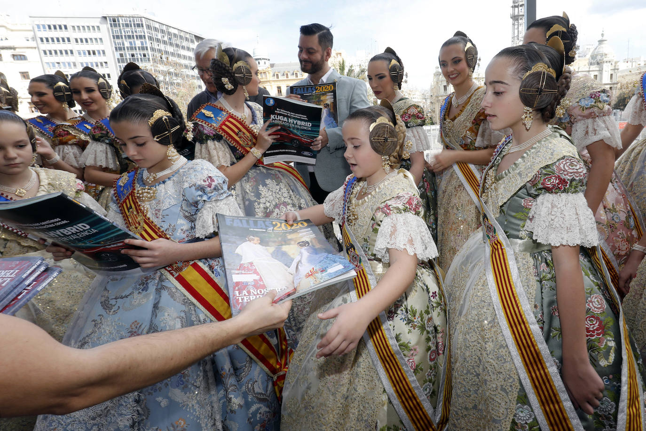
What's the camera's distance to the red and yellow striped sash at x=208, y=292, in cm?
87.7 cm
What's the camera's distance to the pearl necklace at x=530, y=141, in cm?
80.1 cm
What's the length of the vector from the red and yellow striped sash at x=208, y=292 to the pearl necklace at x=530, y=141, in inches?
27.3 in
